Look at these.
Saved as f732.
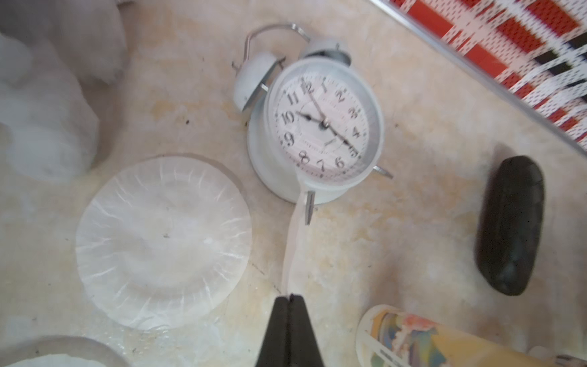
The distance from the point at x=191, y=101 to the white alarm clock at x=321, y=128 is 11.6 cm.
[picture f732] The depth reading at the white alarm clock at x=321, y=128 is 18.5 cm.
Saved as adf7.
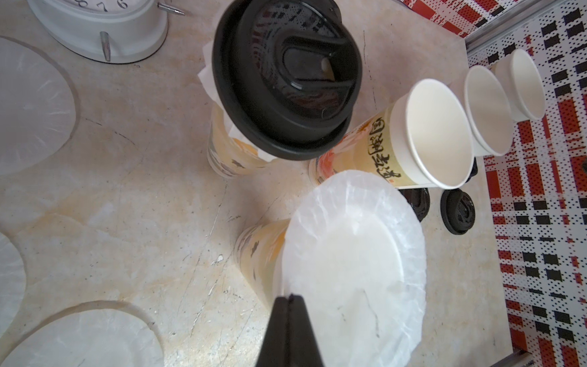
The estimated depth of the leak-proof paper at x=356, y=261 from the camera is 11.4 cm.
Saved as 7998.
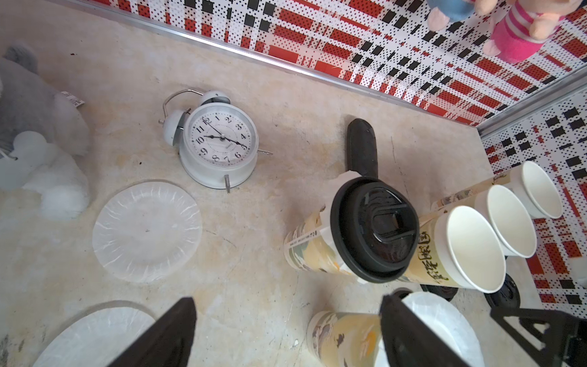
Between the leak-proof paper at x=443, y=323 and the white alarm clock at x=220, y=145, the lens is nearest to the leak-proof paper.
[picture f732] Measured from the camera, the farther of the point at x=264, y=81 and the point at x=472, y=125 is the point at x=472, y=125.
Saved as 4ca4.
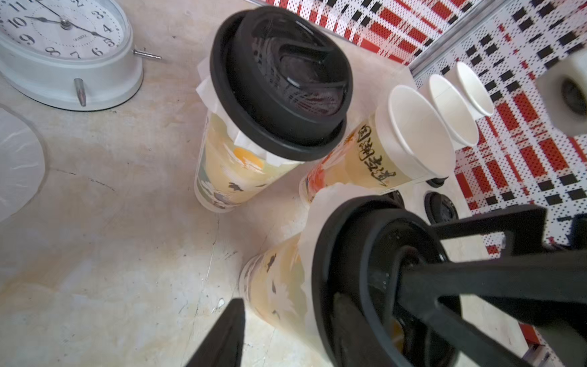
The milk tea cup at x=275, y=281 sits 14.1 cm from the camera.
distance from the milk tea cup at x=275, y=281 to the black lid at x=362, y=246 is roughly 6.9 cm
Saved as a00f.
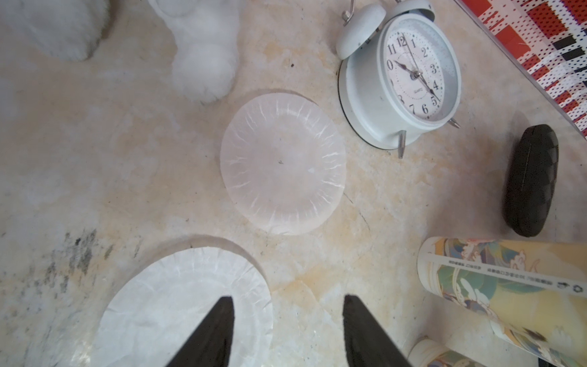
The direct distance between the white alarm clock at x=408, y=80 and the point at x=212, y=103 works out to 18.1 cm.
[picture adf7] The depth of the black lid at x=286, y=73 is 11.0 cm.
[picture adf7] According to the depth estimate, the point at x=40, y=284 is 18.8 cm from the camera.
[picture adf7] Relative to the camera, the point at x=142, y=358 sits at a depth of 21.2 cm.
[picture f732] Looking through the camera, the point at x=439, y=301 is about 25.0 cm away.
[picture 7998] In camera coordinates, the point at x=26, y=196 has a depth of 25.1 cm.
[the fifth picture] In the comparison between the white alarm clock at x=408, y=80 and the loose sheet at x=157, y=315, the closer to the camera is the loose sheet.
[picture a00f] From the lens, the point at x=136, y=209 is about 15.9 cm away.
